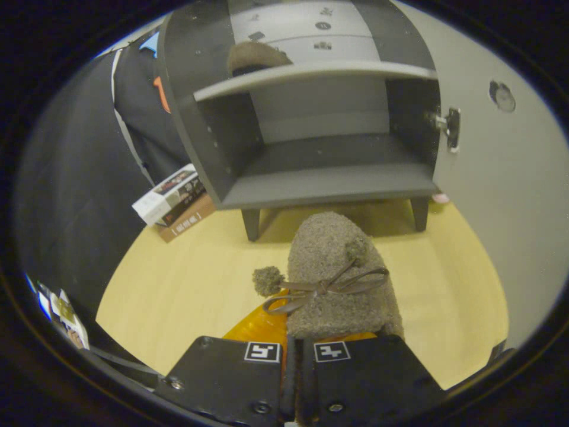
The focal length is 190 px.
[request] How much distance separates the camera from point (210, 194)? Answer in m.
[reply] 0.315 meters
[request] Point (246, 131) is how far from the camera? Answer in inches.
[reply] 16.3 inches
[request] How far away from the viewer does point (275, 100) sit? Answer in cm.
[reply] 43.9 centimeters
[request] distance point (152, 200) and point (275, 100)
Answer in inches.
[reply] 18.8 inches
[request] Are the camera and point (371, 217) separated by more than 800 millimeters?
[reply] no
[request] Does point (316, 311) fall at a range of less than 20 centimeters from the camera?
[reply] yes
